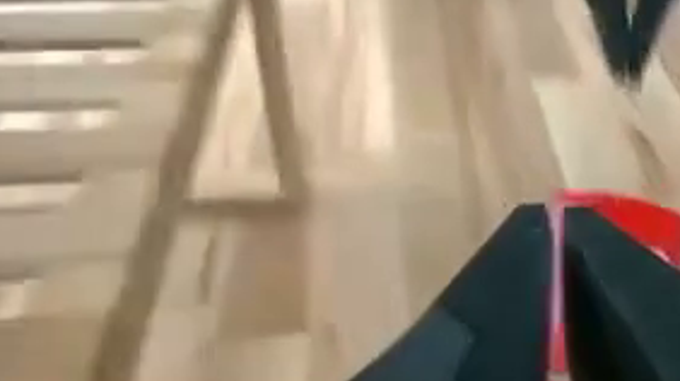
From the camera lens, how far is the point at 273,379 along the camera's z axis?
1.112 feet

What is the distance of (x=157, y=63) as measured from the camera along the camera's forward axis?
8.30 inches

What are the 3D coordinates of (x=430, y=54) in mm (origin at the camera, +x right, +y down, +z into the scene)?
(59, -89, 504)

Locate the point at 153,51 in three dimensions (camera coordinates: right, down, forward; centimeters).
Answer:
(-4.8, -3.7, 21.5)

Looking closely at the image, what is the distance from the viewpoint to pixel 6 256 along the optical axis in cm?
16.4

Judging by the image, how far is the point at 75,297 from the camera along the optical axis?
154 mm

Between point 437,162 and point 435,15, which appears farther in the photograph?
point 435,15

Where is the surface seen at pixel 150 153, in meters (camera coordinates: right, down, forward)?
(-0.041, -0.009, 0.184)

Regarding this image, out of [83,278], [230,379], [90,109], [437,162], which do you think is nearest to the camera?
[83,278]

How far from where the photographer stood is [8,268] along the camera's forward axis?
162mm

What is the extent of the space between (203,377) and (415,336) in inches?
11.37

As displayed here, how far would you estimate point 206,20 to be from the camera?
0.23 m

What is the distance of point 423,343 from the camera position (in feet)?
0.22

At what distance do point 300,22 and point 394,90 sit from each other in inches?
4.18

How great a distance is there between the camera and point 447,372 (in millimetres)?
62

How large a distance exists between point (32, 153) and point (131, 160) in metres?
0.02

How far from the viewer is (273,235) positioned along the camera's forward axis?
15.74 inches

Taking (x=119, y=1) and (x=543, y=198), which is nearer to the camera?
(x=119, y=1)

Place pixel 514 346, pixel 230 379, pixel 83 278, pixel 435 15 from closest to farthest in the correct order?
pixel 514 346 < pixel 83 278 < pixel 230 379 < pixel 435 15

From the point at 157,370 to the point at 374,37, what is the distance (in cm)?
26.5

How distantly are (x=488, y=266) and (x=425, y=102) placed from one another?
0.39 metres

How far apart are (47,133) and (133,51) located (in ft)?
0.12

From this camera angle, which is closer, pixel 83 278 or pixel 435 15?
pixel 83 278
